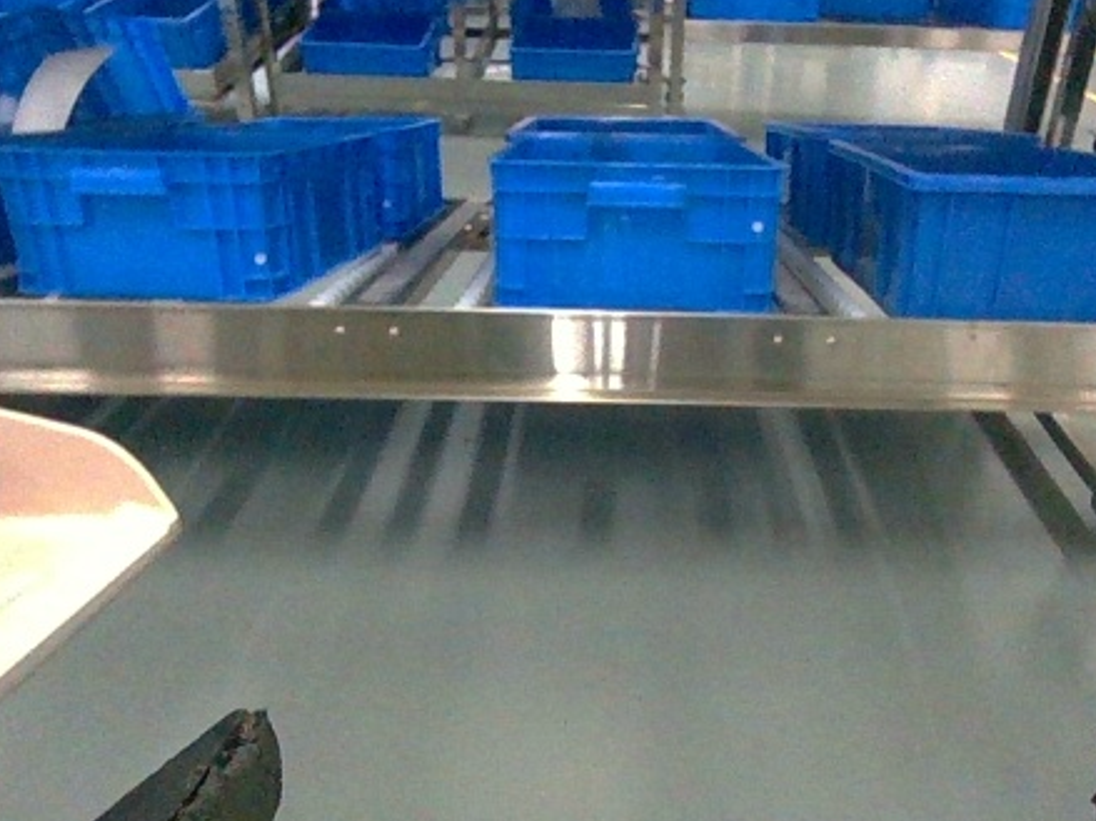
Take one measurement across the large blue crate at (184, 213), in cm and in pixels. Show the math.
Real span ≈ 46.8 cm
Edges: (11, 221), (378, 205)
Span in pixels = √((378 − 11)² + (221 − 205)²) = 367 px
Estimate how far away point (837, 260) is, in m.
1.42
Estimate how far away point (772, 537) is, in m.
1.40
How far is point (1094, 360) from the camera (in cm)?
109.6
